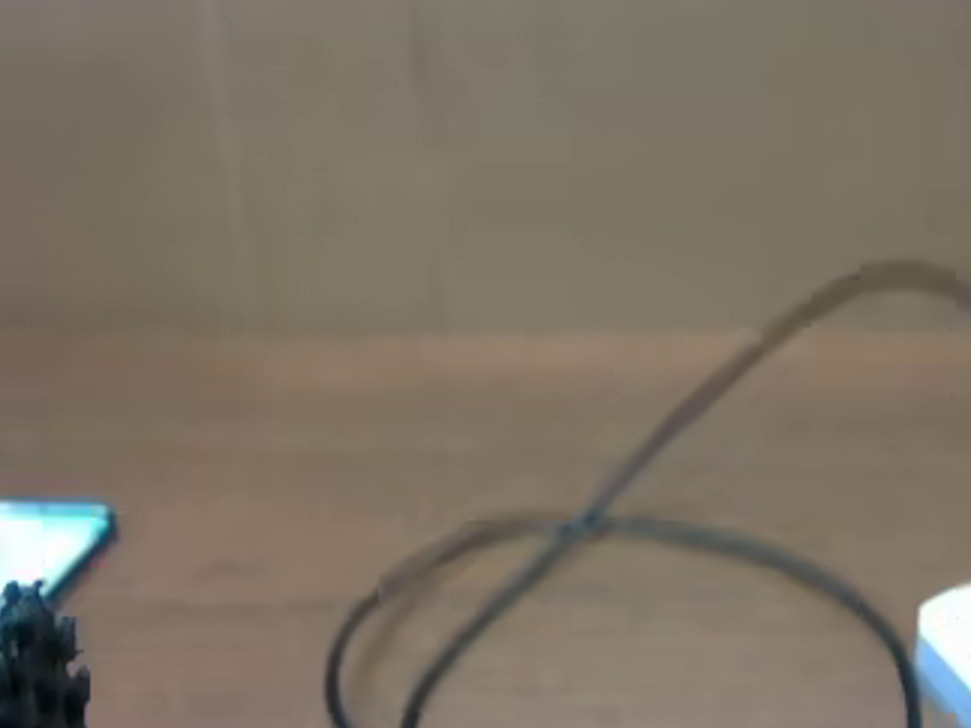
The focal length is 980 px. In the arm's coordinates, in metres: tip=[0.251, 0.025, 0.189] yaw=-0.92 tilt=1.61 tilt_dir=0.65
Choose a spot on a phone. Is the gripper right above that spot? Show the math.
Phone: pixel (19, 542)
Spot straight below the gripper: below the image
Offset right in the image ≈ -0.264 m
Offset up in the image ≈ 0.290 m
Image right, in the arm's axes = (cos(yaw), sin(yaw)) = (cos(-0.92), sin(-0.92)) = (0.606, -0.796)
Image up, in the arm's axes = (-sin(yaw), cos(yaw)) = (0.796, 0.606)
Move = offset right × image right + offset up × image up = -0.264 × (0.606, -0.796) + 0.290 × (0.796, 0.606) = (0.071, 0.386) m
Target = tip + move = (0.251, 0.025) + (0.071, 0.386) = (0.322, 0.411) m
Distance to move = √(0.071² + 0.386²) = 0.392 m
Lined up (within 0.02 m)? 0.392 ≥ 0.02, so no
